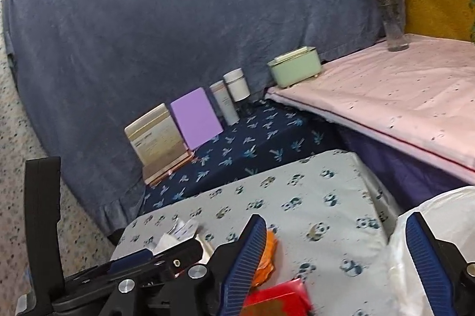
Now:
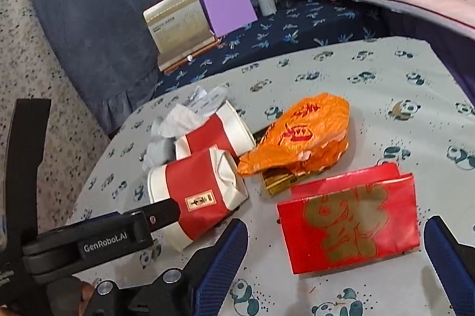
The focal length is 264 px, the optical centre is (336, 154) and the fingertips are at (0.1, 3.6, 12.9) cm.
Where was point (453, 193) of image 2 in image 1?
[339, 295]
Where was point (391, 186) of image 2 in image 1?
[288, 297]
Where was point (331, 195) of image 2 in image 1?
[259, 303]
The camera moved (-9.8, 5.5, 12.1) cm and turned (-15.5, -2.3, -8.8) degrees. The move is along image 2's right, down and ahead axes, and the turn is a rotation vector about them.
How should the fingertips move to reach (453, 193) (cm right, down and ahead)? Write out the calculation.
In image 1: (339, 295)
Lens distortion: too large to triangulate
Depth ≈ 19.7 cm
Right of the camera ≈ 9.5 cm
Down from the camera ≈ 3.2 cm
From the fingertips = (right, down, depth) − fingertips = (9.5, 3.2, 19.7) − (0.1, 3.6, 12.9) = (9.4, -0.4, 6.8) cm
Between the fingers? no
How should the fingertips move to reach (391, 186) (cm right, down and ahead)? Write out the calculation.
In image 1: (288, 297)
Lens distortion: too large to triangulate
Depth ≈ 16.1 cm
Right of the camera = (x − centre x) × depth ÷ focal length = (391 − 336) × 16.1 ÷ 264 = 3.4 cm
Down from the camera = (y − centre y) × depth ÷ focal length = (186 − 154) × 16.1 ÷ 264 = 2.0 cm
From the fingertips = (right, down, depth) − fingertips = (3.4, 2.0, 16.1) − (0.1, 3.6, 12.9) = (3.3, -1.6, 3.2) cm
Between the fingers? no
